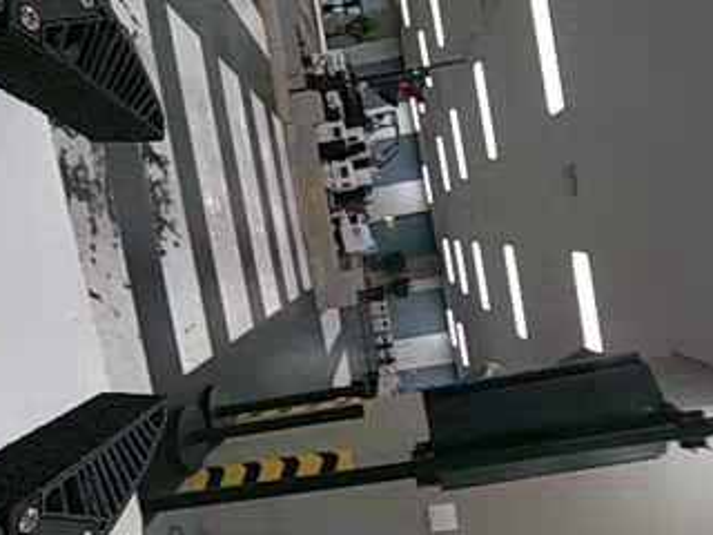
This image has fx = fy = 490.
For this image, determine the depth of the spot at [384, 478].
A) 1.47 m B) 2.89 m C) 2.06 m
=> A
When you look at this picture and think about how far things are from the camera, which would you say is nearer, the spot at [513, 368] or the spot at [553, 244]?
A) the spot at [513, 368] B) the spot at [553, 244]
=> B
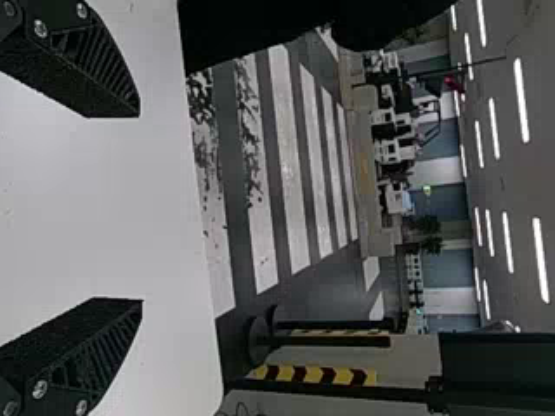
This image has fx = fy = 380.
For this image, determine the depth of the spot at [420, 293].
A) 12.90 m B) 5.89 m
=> A
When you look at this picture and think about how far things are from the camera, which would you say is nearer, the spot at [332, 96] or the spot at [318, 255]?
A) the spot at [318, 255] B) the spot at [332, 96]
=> A
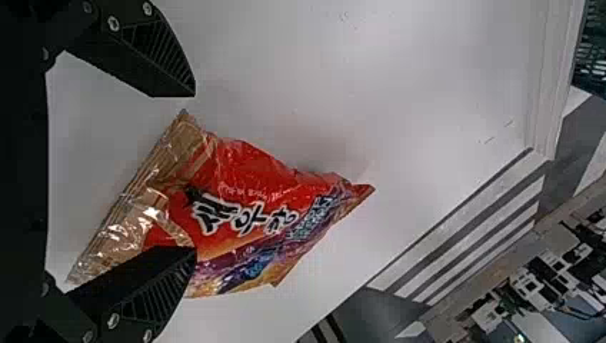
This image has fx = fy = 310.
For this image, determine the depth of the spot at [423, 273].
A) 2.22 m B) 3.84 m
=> B
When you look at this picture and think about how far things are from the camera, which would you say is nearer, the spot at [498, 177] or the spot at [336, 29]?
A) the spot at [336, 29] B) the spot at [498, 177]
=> A
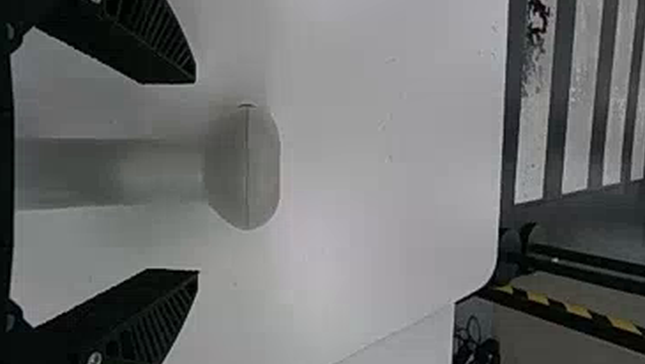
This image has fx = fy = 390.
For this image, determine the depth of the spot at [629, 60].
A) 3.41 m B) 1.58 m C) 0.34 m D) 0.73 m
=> A
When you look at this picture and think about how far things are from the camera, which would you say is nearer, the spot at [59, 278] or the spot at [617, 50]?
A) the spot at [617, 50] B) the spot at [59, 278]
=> B
